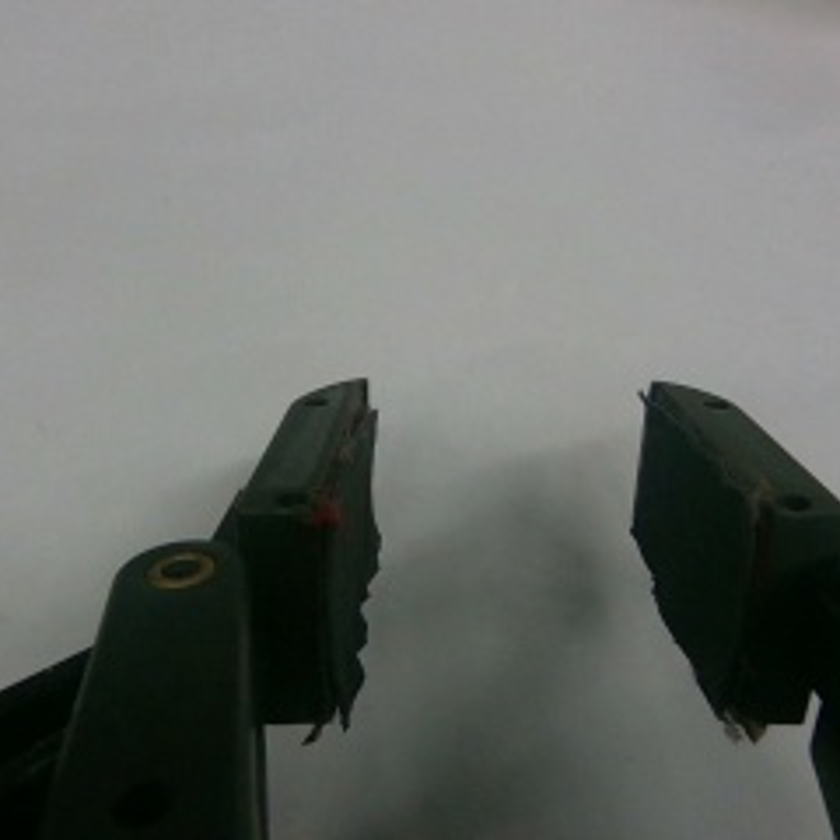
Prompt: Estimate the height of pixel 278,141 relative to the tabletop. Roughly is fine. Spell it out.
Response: zero inches

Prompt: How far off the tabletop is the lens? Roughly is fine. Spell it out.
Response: four inches

